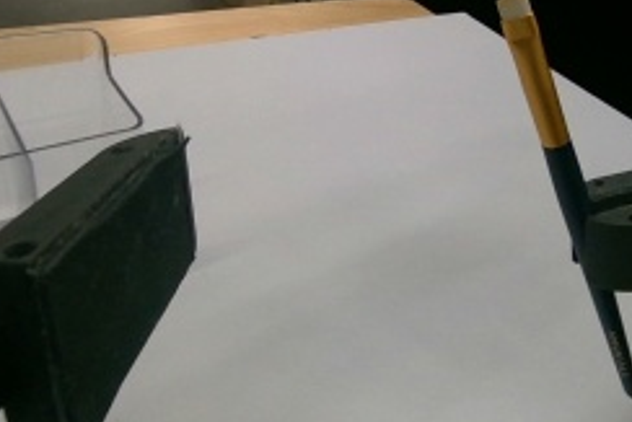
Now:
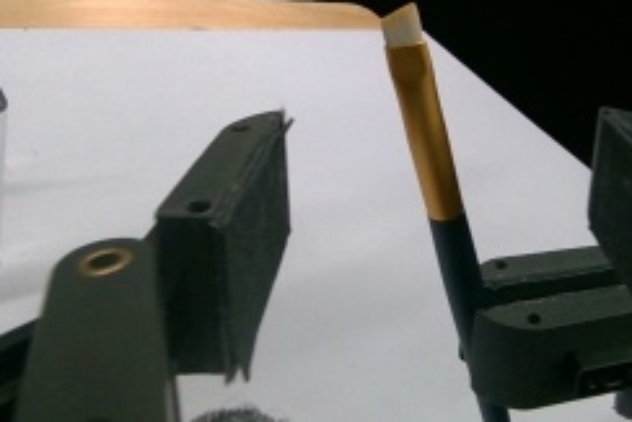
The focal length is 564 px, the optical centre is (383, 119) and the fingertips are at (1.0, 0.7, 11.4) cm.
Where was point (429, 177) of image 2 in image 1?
[541, 114]
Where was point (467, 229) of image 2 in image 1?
[573, 153]
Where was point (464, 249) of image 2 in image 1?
[573, 170]
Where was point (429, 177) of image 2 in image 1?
[541, 114]
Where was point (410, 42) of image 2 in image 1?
[522, 15]
